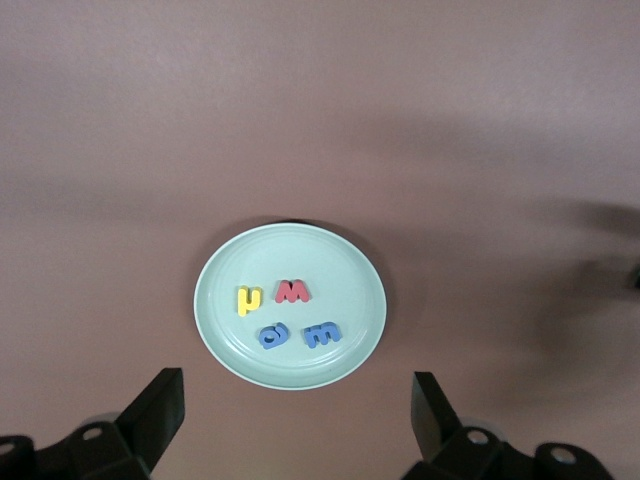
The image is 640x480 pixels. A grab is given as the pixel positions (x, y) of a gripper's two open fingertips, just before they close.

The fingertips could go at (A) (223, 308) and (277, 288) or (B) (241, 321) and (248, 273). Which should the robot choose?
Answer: B

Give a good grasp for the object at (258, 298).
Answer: [[240, 322], [260, 273]]

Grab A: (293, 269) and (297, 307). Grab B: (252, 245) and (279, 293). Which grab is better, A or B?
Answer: A

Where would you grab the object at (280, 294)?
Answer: [[288, 271], [296, 305]]

